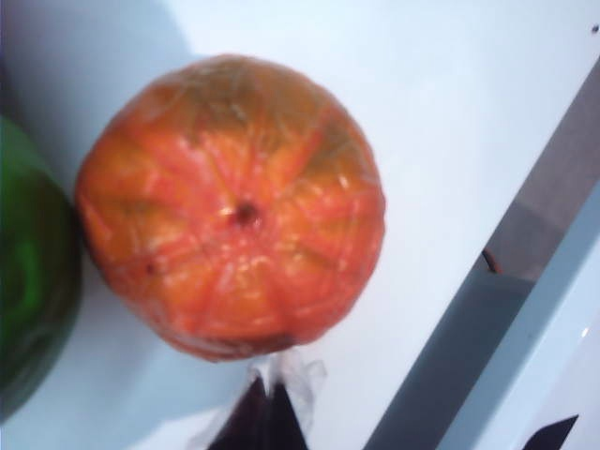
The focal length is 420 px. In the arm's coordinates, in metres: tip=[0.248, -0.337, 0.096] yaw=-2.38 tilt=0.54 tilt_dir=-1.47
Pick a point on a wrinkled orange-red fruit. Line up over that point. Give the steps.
Wrinkled orange-red fruit: pixel (230, 197)
Going straight down, the gripper lands at: (223, 317)
Offset right in the image ~ -0.010 m
Offset up in the image ~ 0.044 m
Image right, in the arm's axes = (cos(yaw), sin(yaw)) = (cos(-2.38), sin(-2.38)) = (-0.724, -0.690)
Image up, in the arm's axes = (-sin(yaw), cos(yaw)) = (0.690, -0.724)
Move = offset right * image right + offset up * image up = -0.010 * (-0.724, -0.690) + 0.044 * (0.690, -0.724) = (0.038, -0.025) m
Target = tip + move = (0.248, -0.337) + (0.038, -0.025) = (0.286, -0.362) m
Distance to move = sqrt(0.038**2 + (-0.025)**2) = 0.045 m
Lined up before the move (within 0.02 m)? 0.045 >= 0.02, so no
